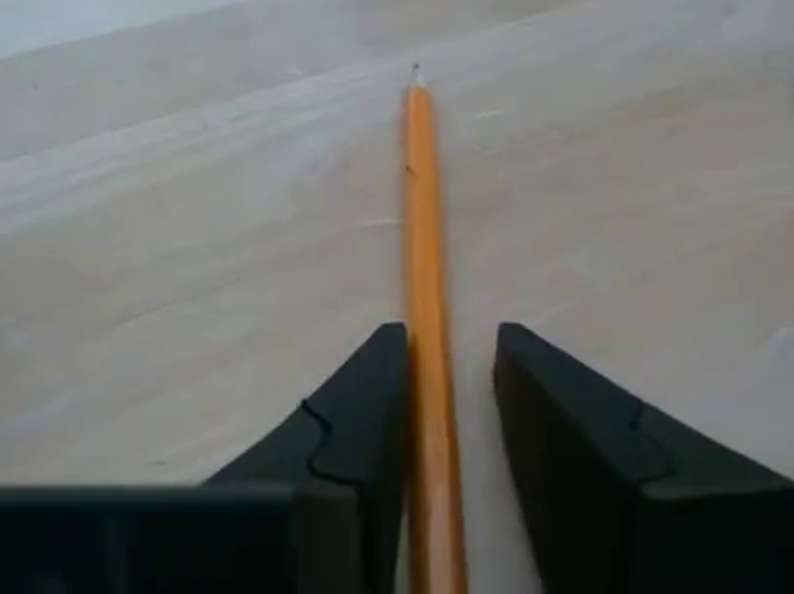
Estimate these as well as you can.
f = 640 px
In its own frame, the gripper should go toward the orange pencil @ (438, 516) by 0.4 cm to the left and 0.8 cm down.
